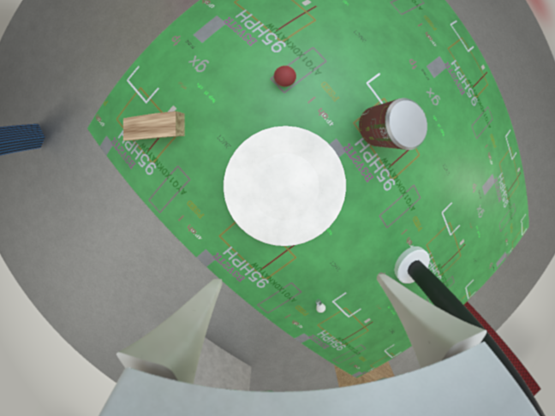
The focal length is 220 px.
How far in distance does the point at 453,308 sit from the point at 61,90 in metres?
2.560

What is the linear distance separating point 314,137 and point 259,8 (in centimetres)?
27.0

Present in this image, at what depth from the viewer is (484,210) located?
0.409 meters

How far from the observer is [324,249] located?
1.401ft

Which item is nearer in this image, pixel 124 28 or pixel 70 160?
pixel 124 28

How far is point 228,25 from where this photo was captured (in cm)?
29.8

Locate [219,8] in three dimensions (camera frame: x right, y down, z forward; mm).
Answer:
(-105, -372, 286)

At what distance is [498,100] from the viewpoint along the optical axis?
0.322m

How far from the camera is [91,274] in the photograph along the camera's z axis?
5.096 feet

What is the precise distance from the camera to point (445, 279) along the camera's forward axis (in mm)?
467

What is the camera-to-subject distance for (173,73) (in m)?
0.323

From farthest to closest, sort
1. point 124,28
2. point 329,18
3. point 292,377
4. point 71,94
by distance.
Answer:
point 292,377 → point 71,94 → point 124,28 → point 329,18

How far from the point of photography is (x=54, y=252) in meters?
1.493

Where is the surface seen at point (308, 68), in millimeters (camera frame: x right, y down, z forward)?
(55, -239, 328)

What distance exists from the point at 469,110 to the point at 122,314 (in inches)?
109.03

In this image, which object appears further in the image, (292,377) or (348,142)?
(292,377)

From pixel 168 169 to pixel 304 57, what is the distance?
31.8 centimetres
